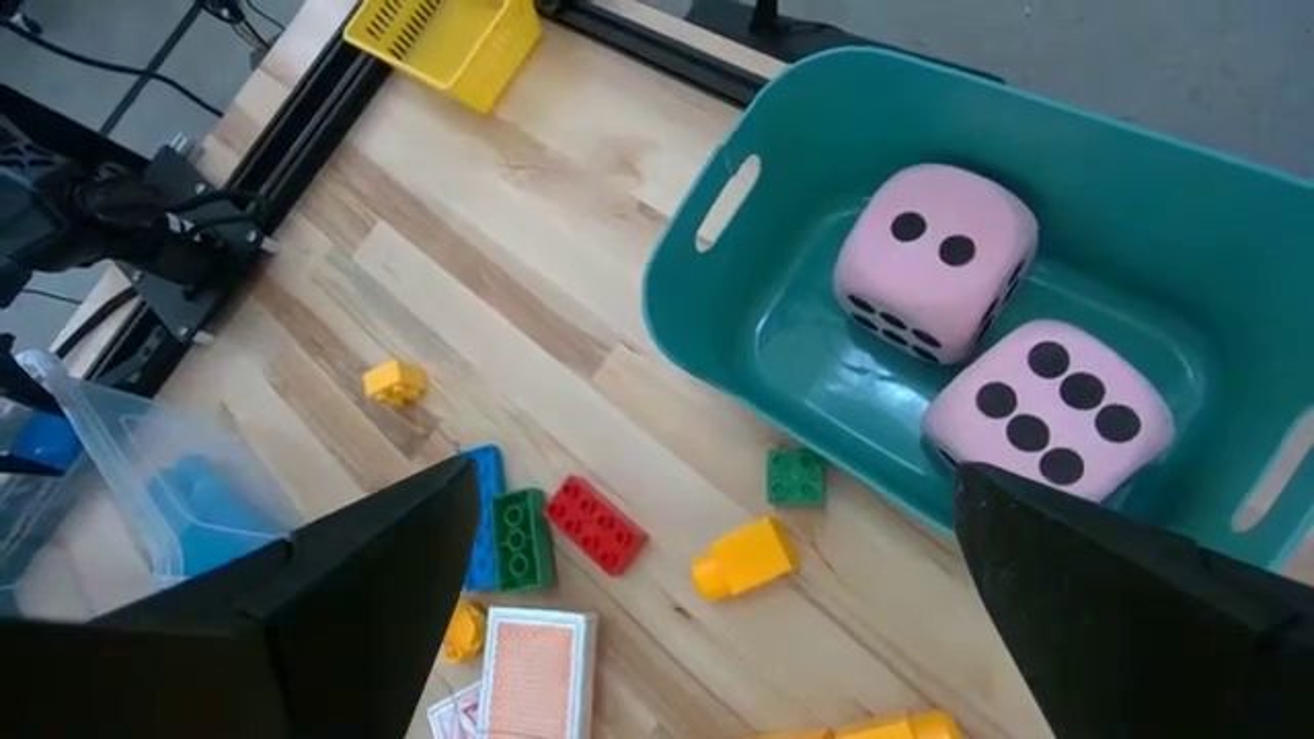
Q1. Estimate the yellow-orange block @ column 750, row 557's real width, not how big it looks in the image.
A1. Around 32mm

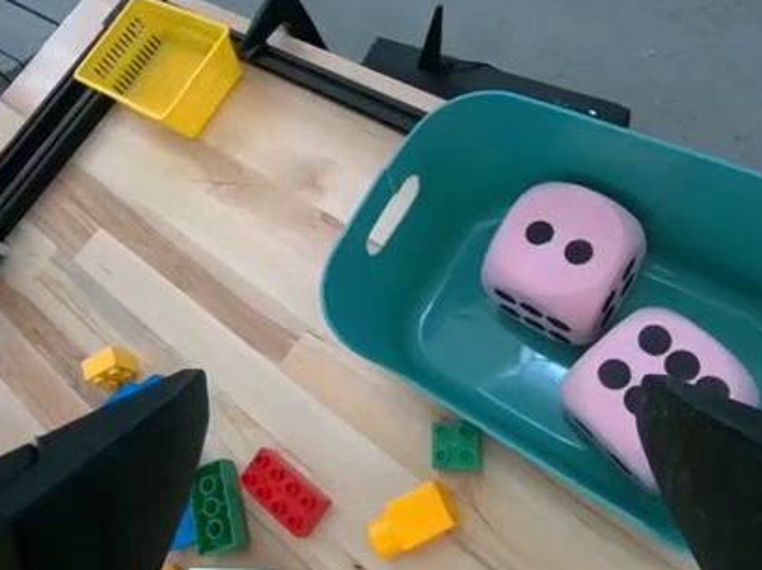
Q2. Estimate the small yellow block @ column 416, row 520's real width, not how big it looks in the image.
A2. Around 32mm

